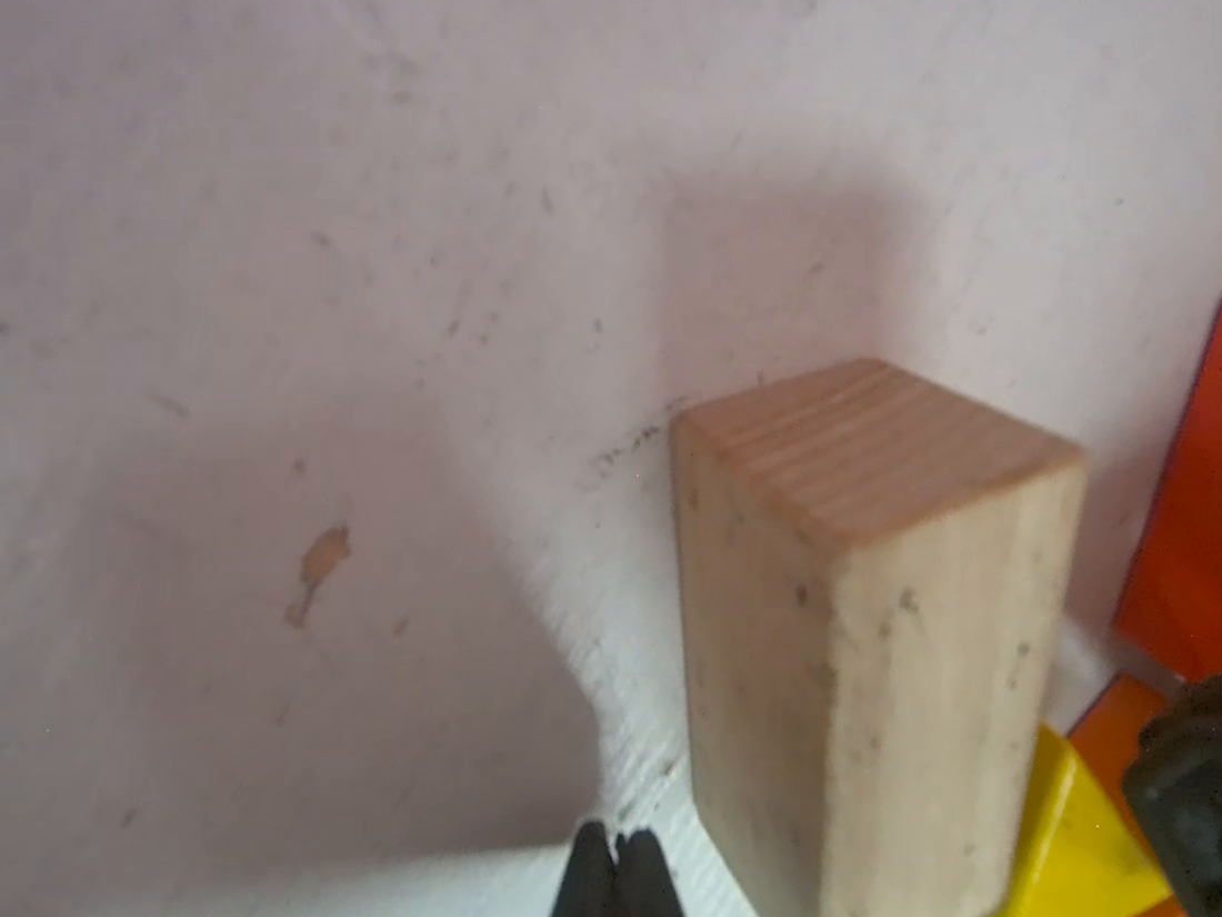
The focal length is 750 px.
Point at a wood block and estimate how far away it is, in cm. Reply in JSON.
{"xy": [874, 505], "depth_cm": 6.6}
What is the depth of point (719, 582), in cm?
8.1
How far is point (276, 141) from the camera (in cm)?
5.9
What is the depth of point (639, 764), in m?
0.100
